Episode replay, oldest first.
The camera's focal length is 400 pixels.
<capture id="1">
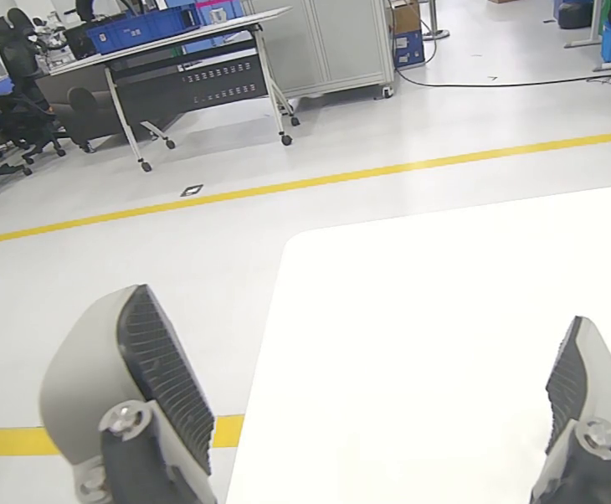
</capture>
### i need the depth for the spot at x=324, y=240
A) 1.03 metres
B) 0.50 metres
B

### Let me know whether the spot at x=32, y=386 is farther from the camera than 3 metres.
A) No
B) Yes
A

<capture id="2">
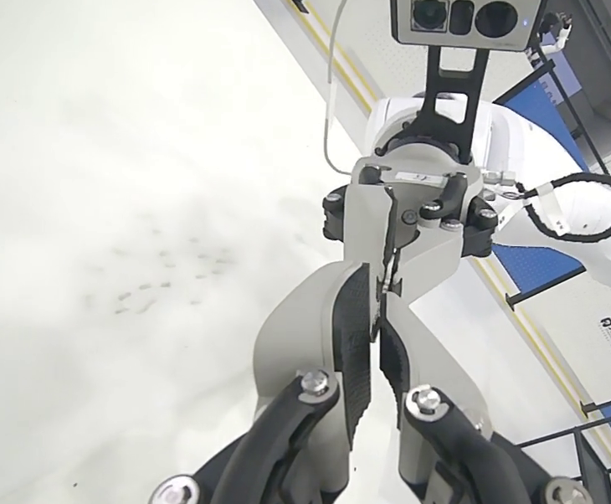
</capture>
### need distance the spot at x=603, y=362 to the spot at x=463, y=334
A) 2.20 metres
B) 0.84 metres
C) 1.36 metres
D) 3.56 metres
A

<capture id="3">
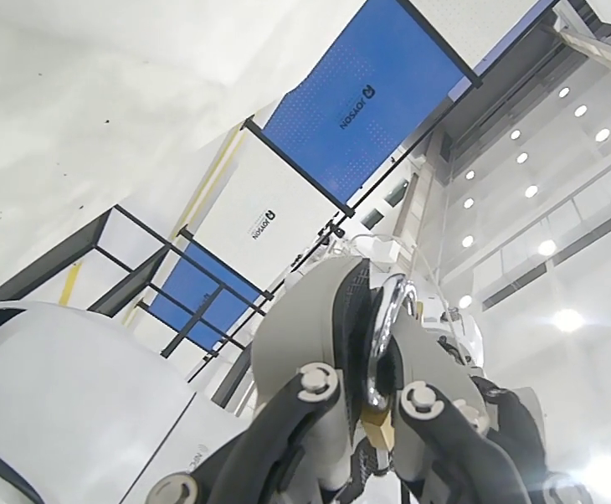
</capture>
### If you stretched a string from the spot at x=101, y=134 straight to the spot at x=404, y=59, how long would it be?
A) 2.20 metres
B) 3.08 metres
B

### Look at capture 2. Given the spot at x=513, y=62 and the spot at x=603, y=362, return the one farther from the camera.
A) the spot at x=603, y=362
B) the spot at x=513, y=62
A

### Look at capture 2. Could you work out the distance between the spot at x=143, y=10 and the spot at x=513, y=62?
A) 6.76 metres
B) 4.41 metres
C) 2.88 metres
C

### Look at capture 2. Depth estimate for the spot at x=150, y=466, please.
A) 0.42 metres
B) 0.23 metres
B

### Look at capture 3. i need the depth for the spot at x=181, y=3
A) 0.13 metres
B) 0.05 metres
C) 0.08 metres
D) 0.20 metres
D

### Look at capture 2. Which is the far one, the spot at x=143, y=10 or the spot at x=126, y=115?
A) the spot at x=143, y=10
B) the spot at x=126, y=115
A

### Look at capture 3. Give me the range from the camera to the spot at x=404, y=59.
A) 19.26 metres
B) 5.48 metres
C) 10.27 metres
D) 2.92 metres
D

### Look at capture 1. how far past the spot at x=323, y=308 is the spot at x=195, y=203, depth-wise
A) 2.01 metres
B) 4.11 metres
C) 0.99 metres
A

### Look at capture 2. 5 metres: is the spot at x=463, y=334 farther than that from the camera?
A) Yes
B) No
B

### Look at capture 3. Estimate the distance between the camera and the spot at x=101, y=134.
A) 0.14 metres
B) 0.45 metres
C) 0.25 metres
C

